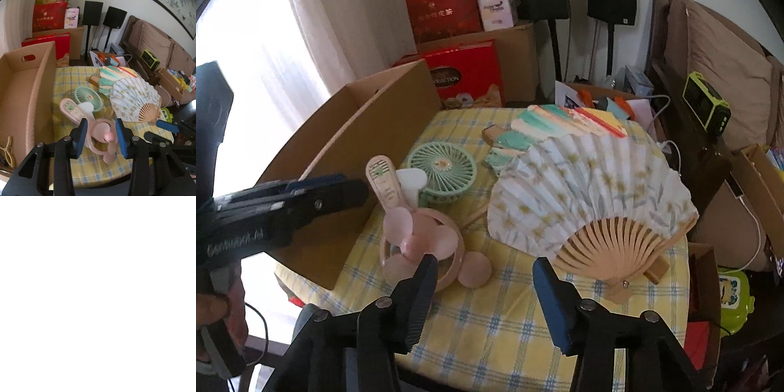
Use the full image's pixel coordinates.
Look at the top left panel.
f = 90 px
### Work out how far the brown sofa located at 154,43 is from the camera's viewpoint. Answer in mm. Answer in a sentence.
Along the camera's viewing axis, the brown sofa located at 154,43 is 731 mm out.

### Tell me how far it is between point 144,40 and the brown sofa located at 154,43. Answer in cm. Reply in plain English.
Straight-line distance, point 144,40 to the brown sofa located at 154,43: 13.0 cm.

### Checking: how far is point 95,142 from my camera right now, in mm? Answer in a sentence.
The distance between the lens and point 95,142 is 195 mm.

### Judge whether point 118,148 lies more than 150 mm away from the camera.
yes

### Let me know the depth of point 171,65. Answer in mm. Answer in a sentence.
Along the camera's viewing axis, point 171,65 is 986 mm out.

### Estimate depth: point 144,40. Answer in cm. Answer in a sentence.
Point 144,40 is at a depth of 72.0 cm.

